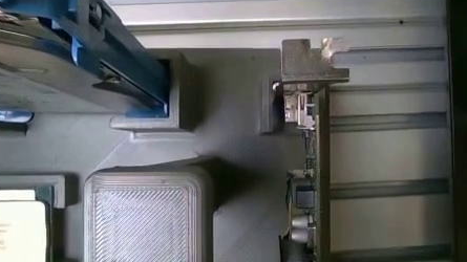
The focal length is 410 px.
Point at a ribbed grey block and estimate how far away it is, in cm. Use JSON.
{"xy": [146, 231], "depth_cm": 9.3}
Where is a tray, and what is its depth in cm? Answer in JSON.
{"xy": [238, 240], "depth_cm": 23.5}
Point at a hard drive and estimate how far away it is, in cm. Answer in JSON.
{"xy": [8, 63], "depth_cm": 11.4}
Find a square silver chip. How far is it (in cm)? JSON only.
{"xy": [4, 237], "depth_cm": 21.4}
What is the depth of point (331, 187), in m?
0.244
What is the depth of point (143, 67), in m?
0.161
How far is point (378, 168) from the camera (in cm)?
24.5
